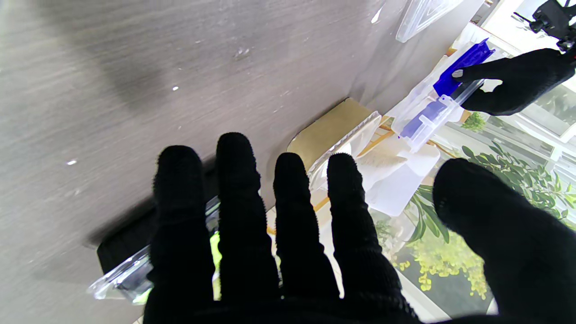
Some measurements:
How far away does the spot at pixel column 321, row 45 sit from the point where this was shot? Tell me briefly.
The spot at pixel column 321, row 45 sits about 23.7 centimeters away.
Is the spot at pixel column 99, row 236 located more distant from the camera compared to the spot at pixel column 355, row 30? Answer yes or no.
no
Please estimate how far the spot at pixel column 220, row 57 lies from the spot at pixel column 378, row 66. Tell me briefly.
About 33.5 centimeters, straight-line.
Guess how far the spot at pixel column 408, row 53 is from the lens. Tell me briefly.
Maybe 50.7 centimeters.
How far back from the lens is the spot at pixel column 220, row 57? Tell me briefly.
15.7 centimeters.
